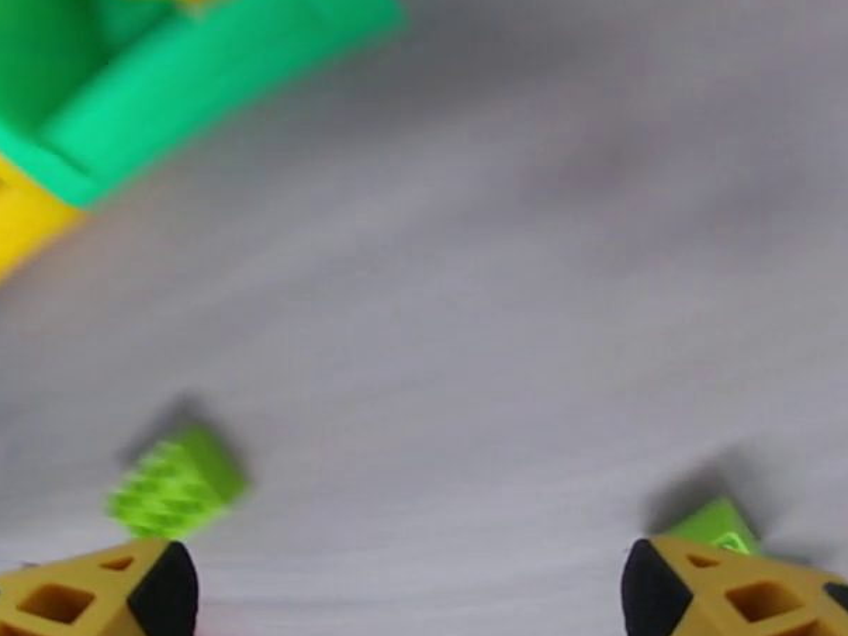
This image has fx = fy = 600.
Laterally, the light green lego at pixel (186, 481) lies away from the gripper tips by 8 centimeters to the left.
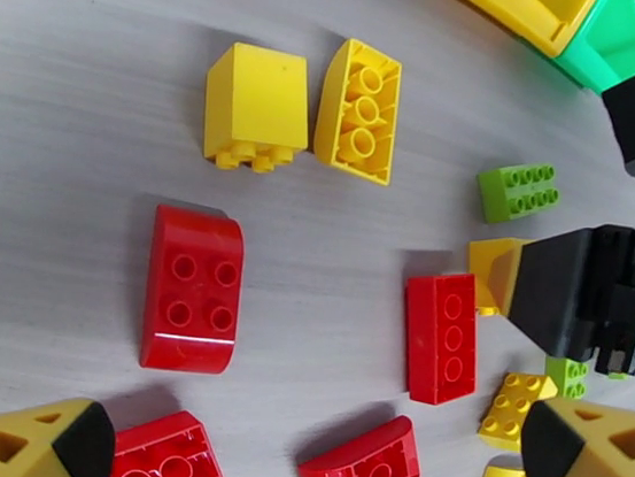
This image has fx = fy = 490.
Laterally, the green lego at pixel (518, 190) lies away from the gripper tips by 13 centimeters to the right.
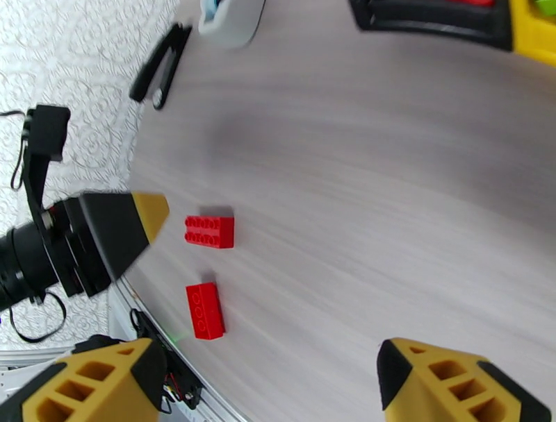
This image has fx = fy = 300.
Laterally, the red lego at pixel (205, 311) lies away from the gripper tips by 8 centimeters to the left.
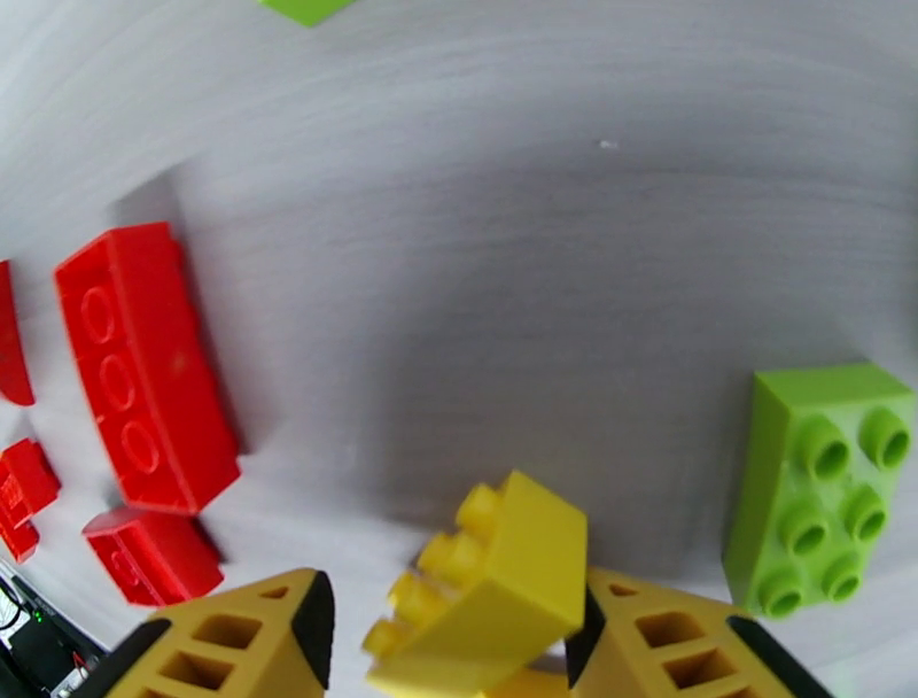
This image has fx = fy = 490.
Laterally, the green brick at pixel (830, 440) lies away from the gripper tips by 6 centimeters to the right.
